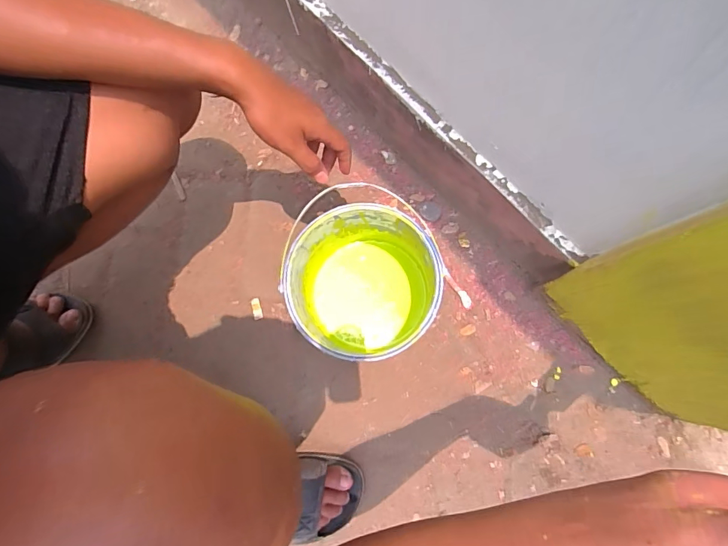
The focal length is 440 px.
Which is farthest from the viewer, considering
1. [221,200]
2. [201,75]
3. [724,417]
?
[221,200]

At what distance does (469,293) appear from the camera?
0.674 metres

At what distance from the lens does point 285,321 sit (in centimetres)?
68.7

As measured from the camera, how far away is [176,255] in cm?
74.5

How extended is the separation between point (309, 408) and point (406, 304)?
216 millimetres

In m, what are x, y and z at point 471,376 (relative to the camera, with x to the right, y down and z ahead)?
(0.161, 0.155, 0.655)

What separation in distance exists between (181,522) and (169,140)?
1.321ft

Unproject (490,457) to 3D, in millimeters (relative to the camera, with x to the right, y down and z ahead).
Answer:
(183, 269, 637)

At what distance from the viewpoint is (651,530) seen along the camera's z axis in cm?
23.6

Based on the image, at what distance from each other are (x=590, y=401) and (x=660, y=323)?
0.770ft

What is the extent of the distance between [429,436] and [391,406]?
7.0 centimetres

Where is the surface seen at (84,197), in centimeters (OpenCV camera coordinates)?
(-26.2, -7.1, 41.1)

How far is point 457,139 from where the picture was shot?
562 mm

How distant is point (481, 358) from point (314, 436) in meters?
0.276

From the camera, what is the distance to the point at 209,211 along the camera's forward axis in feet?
2.391

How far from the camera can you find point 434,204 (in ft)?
2.310

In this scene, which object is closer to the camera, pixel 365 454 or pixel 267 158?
pixel 365 454

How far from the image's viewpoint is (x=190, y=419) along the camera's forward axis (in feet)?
0.576

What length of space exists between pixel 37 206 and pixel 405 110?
1.418 ft

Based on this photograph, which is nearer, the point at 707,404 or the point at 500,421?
the point at 707,404

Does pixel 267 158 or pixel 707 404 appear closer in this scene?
pixel 707 404

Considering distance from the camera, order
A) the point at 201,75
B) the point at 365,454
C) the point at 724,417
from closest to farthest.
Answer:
the point at 201,75 → the point at 724,417 → the point at 365,454

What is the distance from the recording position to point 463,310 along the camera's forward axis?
673 millimetres
